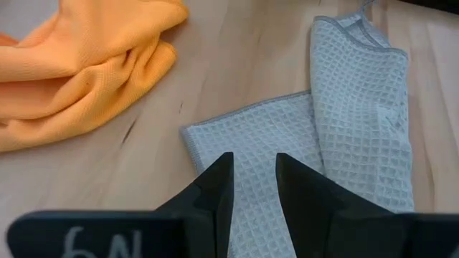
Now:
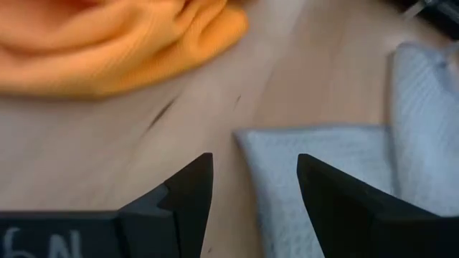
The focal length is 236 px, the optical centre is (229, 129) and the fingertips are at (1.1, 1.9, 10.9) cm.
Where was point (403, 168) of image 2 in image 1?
[322, 126]
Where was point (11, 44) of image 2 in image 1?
[24, 118]
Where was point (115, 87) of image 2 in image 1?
[95, 123]
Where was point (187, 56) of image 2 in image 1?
[137, 89]
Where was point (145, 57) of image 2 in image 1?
[107, 99]
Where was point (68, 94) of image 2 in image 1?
[67, 136]
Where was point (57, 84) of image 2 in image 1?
[58, 133]
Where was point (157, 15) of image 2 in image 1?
[106, 71]
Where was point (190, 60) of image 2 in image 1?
[140, 90]
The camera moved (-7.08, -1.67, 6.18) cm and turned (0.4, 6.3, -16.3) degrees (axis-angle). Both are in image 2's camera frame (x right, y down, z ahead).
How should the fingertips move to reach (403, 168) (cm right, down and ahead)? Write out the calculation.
Match in image 1: (322, 126)
Lens distortion: small
With the camera's turn undone = (322, 126) rotated by (-0.4, -6.3, 16.3) degrees = (291, 149)
Parallax in x = 291 - 403 = -112 px
Pixels from centre = 291 - 229 = 62 px
Depth = (focal length * move right - pixels from centre * move ahead) / parallax = (236 * (-7.08) - 62 * 6.18) / (-112) = (-1670.88 - 383.16) / (-112) = -2054.04 / (-112) = 18.3 cm
Right of the camera: about 13.7 cm
Down from the camera: about 3.1 cm
From the fingertips = (right, down, depth) - fingertips = (13.7, 3.1, 18.3) - (1.1, 1.9, 10.9) = (12.6, 1.2, 7.4) cm
If I closed now, would that point be between the fingertips? no
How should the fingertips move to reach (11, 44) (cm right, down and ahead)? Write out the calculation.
Match in image 1: (24, 118)
Lens distortion: small, but there's too little parallax to triangulate reliably
Estimated depth: about 11.0 cm
Right of the camera = (x - centre x) * depth / focal length = (11 - 229) * 11.0 / 236 = -10.2 cm
Down from the camera = (y - centre y) * depth / focal length = (44 - 129) * 11.0 / 236 = -4.0 cm
From the fingertips = (right, down, depth) - fingertips = (-10.2, -4.0, 11.0) - (1.1, 1.9, 10.9) = (-11.3, -5.9, 0.1) cm
If I closed now, would that point be between the fingertips? no
